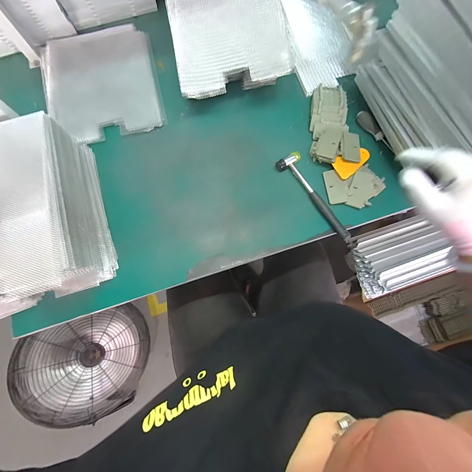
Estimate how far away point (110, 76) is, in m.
0.621
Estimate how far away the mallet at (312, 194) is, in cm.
54.6
